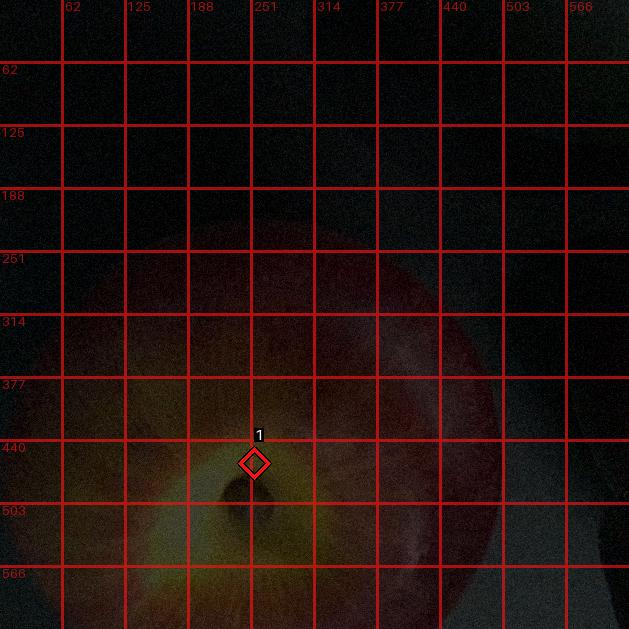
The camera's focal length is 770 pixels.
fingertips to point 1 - left 0.4 centimetres / up 0.6 centimetres / forward 0.5 centimetres
